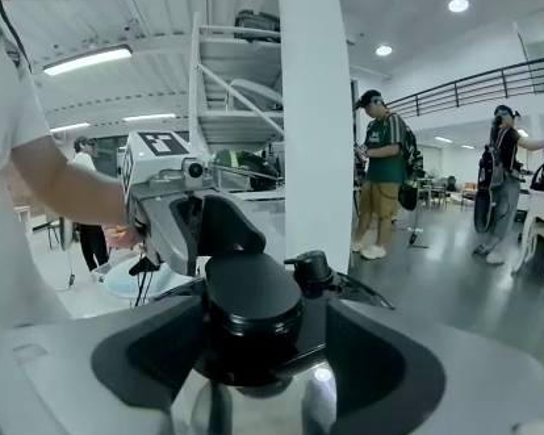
Question: From where this photo was taken, how far away is the surface at column 337, row 75? Answer in a sentence.
Answer: Looking through the camera, the surface at column 337, row 75 is about 72.7 cm away.

Question: From where this photo was taken, how far away is the surface at column 100, row 99? Answer in a sentence.
Answer: Looking through the camera, the surface at column 100, row 99 is about 297.2 cm away.

Question: From where this photo was taken, how far away is the surface at column 105, row 72? Answer in a sentence.
Answer: Looking through the camera, the surface at column 105, row 72 is about 213.0 cm away.

Question: From where this photo was taken, how far away is the surface at column 184, row 159? Answer in a sentence.
Answer: Looking through the camera, the surface at column 184, row 159 is about 21.9 cm away.

Question: From where this photo was taken, how far away is the surface at column 398, row 79? Answer in a sentence.
Answer: Looking through the camera, the surface at column 398, row 79 is about 506.1 cm away.

